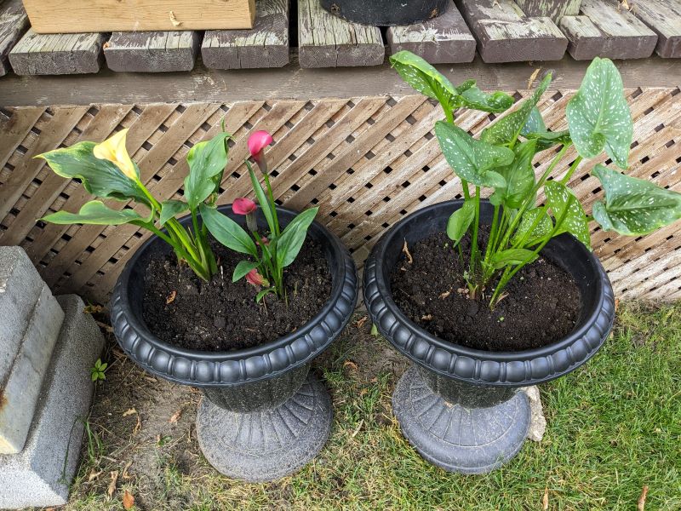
For this image, determine the depth of the green leaf seen at x=601, y=114. Measure in feet.
3.1 feet
The urn pedestal base seen at x=460, y=422: less than 9 feet from camera? (Y/N)
Y
If you measured straight from the urn pedestal base seen at x=460, y=422 to the green leaf seen at x=601, y=114 with a ruler, what would you get (feet)?
2.1 feet
How much distance separates the camera from the weathered wood plank seen at x=57, y=54 (feet)?
3.9 feet
Which is farther away in this picture, point x=664, y=150 or point x=145, y=42?
point x=664, y=150
Identify the one closer to the camera: point x=82, y=241 or point x=506, y=81.
point x=506, y=81
